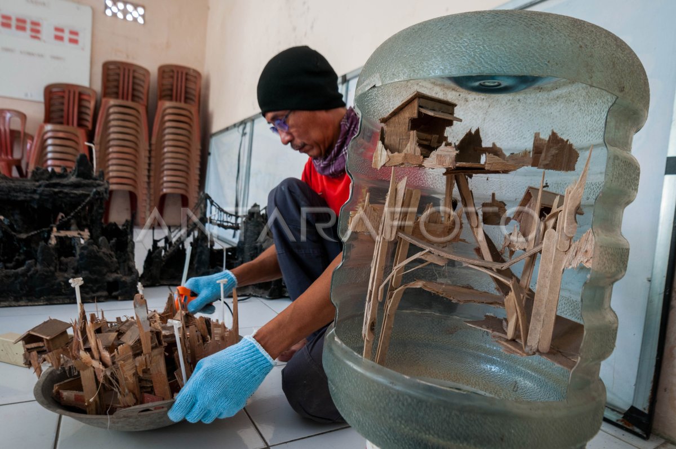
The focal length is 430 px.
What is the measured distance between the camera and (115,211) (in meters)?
4.30

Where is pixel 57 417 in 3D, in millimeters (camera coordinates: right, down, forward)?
(-662, 454, 1002)

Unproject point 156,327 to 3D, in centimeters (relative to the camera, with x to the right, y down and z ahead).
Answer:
(-40, 23, 93)

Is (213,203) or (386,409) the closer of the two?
(386,409)

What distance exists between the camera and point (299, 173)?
8.09ft

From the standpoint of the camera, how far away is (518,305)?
0.65m

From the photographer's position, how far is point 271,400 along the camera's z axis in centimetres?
115

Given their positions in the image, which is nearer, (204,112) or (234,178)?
(234,178)

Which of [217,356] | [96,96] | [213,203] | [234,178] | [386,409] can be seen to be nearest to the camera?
[386,409]

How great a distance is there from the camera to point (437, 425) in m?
0.53

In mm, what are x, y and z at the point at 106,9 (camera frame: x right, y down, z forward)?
(-2437, -2268, 4480)

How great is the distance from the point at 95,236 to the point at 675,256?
7.37 feet

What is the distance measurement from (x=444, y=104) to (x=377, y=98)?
0.17m

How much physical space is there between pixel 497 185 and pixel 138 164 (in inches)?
157

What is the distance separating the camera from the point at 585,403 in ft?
1.88

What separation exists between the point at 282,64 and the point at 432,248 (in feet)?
2.42

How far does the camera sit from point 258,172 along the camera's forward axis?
10.3 feet

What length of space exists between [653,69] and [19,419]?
1.65 metres

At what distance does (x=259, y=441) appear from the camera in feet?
3.15

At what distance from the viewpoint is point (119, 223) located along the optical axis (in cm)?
422

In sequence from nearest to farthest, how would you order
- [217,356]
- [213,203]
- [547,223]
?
[547,223]
[217,356]
[213,203]

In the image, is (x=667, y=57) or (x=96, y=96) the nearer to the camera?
(x=667, y=57)

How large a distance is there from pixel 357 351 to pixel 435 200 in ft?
1.43
